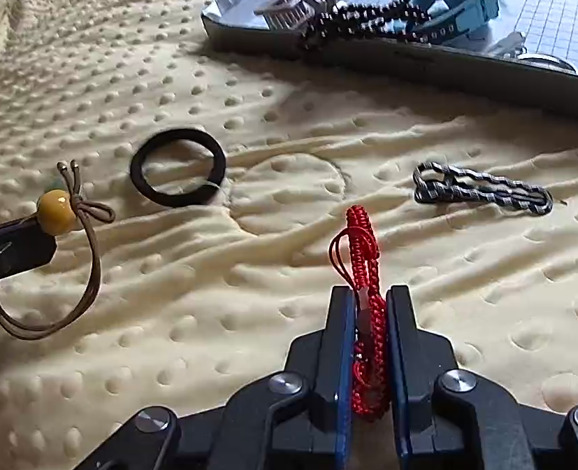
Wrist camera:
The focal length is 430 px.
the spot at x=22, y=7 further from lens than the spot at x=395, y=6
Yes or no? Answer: yes
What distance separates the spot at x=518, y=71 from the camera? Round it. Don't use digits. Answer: seven inches
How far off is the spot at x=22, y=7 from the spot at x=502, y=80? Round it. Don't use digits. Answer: twenty-eight inches
